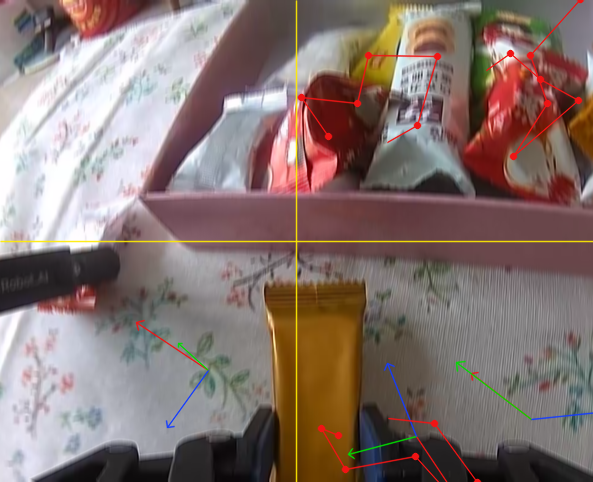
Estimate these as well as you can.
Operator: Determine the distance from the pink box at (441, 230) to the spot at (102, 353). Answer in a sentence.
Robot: They're about 16.7 centimeters apart.
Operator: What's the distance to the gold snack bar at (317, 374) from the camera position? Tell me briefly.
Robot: Somewhere near 11.6 centimeters.
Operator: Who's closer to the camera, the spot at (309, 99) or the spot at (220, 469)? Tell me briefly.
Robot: Should be the spot at (220, 469).
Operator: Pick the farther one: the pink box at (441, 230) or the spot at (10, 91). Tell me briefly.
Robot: Probably the spot at (10, 91).
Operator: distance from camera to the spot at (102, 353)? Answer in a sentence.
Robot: I'd estimate 20.7 centimeters.
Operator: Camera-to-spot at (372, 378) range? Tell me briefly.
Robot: About 16.6 centimeters from the camera.
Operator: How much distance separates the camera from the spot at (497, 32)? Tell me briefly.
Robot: Maybe 16.5 centimeters.
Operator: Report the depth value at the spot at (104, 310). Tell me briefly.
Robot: Approximately 22.0 centimeters.
